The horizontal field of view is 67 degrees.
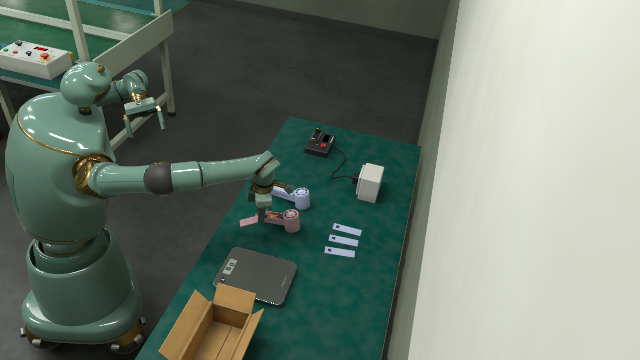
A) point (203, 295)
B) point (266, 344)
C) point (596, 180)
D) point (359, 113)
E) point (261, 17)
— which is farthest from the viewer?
point (261, 17)

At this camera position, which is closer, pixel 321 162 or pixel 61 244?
pixel 61 244

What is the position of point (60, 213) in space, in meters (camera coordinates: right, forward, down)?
(-0.837, 1.549, 0.108)

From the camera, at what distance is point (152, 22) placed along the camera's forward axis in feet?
9.59

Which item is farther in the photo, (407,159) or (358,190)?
(407,159)

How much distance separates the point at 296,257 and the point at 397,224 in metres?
0.40

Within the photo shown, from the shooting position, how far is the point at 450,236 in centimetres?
69.6

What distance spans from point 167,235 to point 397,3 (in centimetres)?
340.2

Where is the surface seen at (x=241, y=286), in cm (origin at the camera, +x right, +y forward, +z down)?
(-23.4, 143.0, 31.7)

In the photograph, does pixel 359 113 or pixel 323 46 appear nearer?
pixel 359 113

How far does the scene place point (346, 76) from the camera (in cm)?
431.3

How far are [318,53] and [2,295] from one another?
329.0 cm

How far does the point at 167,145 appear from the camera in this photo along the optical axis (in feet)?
10.81

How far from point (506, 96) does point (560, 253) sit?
0.31 metres

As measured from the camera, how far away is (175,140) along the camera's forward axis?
10.984 ft

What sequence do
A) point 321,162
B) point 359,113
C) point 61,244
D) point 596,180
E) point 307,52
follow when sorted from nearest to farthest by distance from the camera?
point 596,180 → point 61,244 → point 321,162 → point 359,113 → point 307,52

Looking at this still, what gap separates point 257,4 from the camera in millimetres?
5213

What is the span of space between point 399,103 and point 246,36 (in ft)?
5.79

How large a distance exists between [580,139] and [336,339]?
1.17 meters

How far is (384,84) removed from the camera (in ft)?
13.98

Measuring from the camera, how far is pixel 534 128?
0.38 m

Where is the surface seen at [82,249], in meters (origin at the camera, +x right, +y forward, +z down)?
(-0.897, 1.816, 0.263)

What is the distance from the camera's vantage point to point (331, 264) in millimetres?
1550
